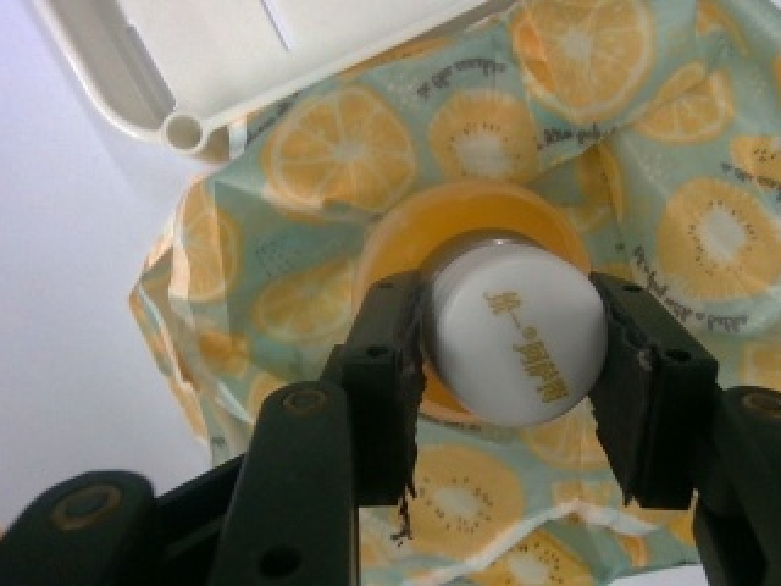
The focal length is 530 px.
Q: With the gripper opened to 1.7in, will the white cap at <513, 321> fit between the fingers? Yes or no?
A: yes
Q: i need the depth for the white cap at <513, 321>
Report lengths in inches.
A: ~3.5in
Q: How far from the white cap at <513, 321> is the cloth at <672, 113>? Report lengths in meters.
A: ~0.159m
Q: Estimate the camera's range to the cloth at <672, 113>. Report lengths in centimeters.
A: ~20.6cm
